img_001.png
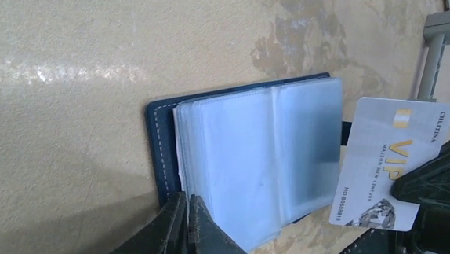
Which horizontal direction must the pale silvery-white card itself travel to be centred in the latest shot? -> left
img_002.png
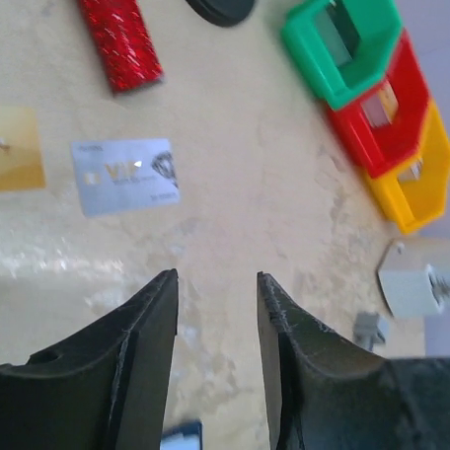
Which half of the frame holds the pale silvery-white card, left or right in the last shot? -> left
